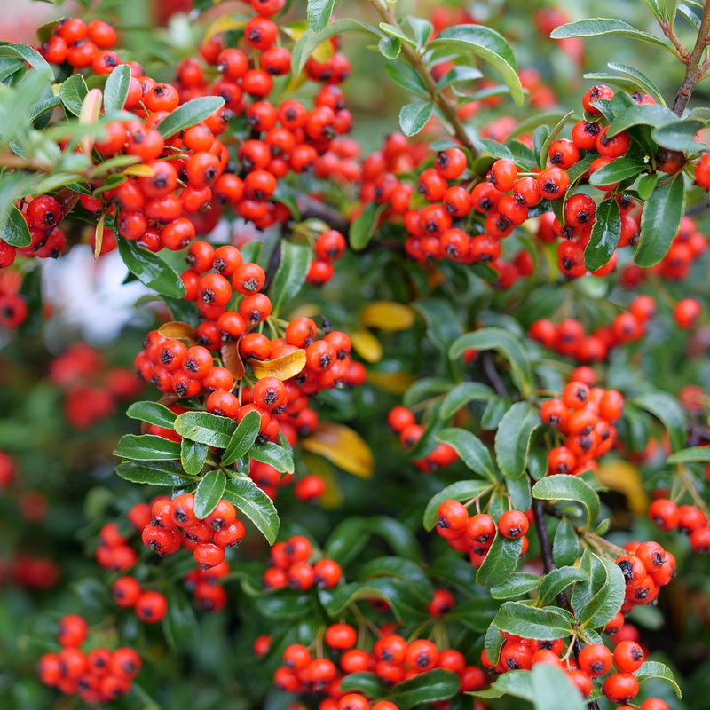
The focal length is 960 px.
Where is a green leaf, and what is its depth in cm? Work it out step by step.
Position in the image: (605, 29)
Opposite edges: (554, 29), (672, 47)
Size in the image = sqrt((672 - 554)^2 + (47 - 29)^2) = 119 px
Physical size: about 2.6 cm
Depth = focal length * physical size / size in the image = 960 * 2.6 / 119 = 21.0 cm
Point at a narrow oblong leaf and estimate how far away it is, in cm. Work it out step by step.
Position in the image: (516, 438)
Opposite edges: (507, 477), (524, 402)
Size in the image = sqrt((524 - 507)^2 + (477 - 402)^2) = 77 px
Physical size: about 1.8 cm
Depth = focal length * physical size / size in the image = 960 * 1.8 / 77 = 22.4 cm
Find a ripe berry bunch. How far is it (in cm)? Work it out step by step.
Position in the image: (598, 338)
Opposite edges: (533, 339), (654, 313)
Size in the image = sqrt((654 - 533)^2 + (339 - 313)^2) = 124 px
Physical size: about 3.5 cm
Depth = focal length * physical size / size in the image = 960 * 3.5 / 124 = 27.1 cm
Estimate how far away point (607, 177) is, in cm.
19.8
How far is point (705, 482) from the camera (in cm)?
24.4
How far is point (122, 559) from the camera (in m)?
0.25
